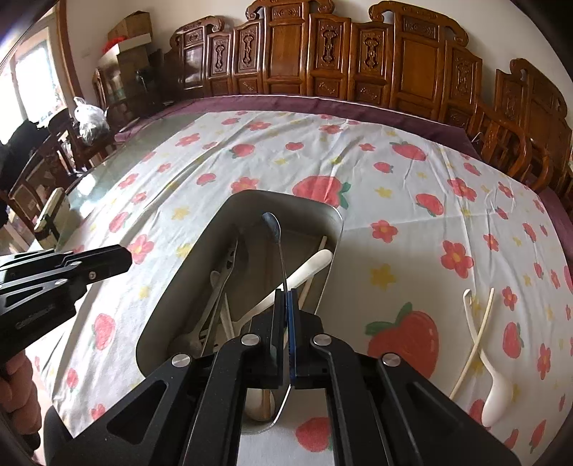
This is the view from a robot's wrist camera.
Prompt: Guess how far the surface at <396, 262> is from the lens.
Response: Roughly 22.6 cm.

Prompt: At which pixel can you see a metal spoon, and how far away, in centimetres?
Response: <272, 226>, 20.0 cm

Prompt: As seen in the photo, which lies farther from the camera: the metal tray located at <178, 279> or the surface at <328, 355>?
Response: The metal tray located at <178, 279>.

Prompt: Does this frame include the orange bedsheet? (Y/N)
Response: N.

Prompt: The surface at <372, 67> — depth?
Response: Roughly 76.7 cm.

